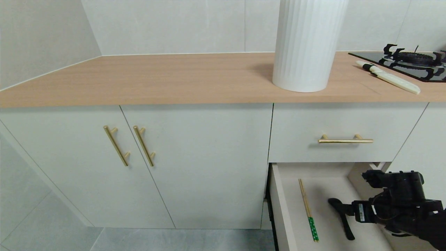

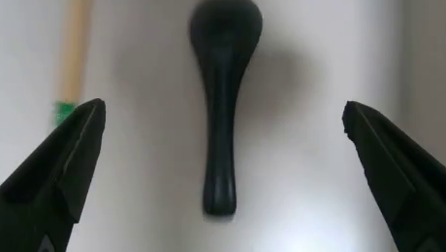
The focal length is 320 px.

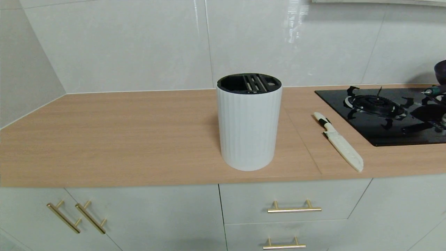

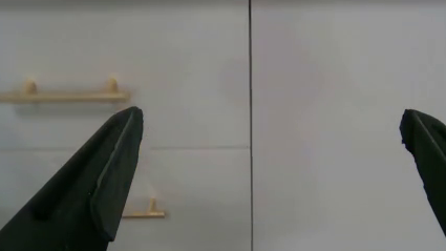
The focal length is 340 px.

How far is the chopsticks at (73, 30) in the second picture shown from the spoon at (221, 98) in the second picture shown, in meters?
Going straight from the chopsticks at (73, 30) in the second picture shown to the spoon at (221, 98) in the second picture shown covers 0.108m.
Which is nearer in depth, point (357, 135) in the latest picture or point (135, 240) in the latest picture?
Between point (357, 135) in the latest picture and point (135, 240) in the latest picture, the one more in the foreground is point (357, 135) in the latest picture.
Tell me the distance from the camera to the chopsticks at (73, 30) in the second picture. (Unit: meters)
The chopsticks at (73, 30) in the second picture appears at a camera distance of 0.202m.
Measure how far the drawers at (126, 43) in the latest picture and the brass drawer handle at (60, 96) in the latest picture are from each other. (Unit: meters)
The real-world distance between the drawers at (126, 43) in the latest picture and the brass drawer handle at (60, 96) in the latest picture is approximately 0.092m.
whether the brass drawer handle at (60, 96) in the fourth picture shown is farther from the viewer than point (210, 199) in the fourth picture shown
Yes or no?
no
